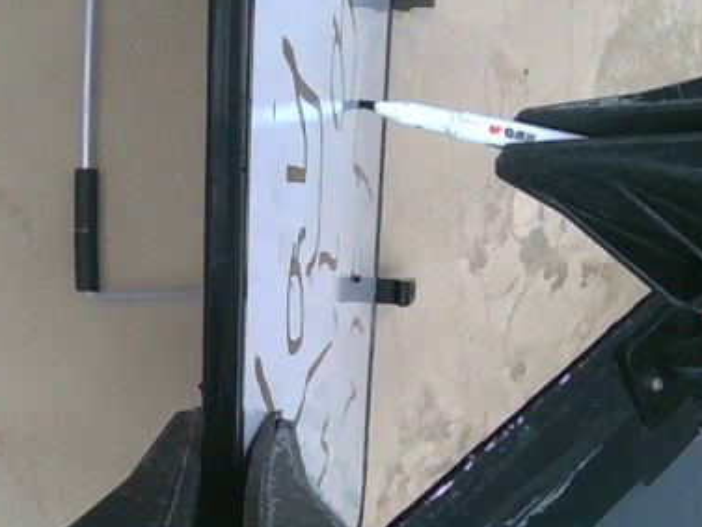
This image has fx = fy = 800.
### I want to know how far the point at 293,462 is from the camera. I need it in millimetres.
114 mm

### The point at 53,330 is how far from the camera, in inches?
13.4 in

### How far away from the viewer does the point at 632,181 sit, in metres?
0.255 m

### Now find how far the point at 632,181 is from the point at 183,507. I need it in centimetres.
20.0 cm

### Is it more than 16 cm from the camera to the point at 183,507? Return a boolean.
False

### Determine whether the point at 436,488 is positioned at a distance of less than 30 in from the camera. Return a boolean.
True

